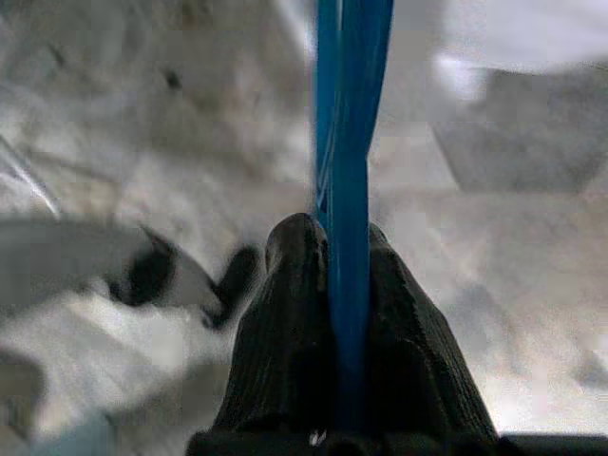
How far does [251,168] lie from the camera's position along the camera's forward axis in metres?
0.84

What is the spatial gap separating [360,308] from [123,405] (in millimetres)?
934

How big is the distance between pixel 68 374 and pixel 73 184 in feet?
1.53

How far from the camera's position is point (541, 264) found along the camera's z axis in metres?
0.64

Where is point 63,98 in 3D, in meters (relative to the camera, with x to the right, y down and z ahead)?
(-0.683, -0.356, 1.078)

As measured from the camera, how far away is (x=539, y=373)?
61.4 cm

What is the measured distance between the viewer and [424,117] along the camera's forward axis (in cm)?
74.0

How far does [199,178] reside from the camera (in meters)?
0.87

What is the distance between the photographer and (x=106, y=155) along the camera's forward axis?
38.24 inches

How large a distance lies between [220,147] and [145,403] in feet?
1.88

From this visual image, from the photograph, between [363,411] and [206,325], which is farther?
[206,325]

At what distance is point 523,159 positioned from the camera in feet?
2.20

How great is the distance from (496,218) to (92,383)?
0.91 meters

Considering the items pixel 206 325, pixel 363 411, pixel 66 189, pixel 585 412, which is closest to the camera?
pixel 363 411

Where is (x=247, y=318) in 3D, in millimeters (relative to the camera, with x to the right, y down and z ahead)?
(-10, 16, 66)

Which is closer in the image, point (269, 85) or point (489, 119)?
point (489, 119)

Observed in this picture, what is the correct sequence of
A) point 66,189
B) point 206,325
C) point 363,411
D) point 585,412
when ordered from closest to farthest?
point 363,411
point 585,412
point 206,325
point 66,189

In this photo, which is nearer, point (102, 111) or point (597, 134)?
point (597, 134)

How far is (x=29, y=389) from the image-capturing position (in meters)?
0.88

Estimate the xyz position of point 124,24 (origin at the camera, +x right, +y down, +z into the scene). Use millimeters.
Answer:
(-502, -560, 1066)

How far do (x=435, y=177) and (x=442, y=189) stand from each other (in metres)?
0.03

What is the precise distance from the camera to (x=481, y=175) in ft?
2.25

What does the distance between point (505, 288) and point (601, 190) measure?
8.76 inches
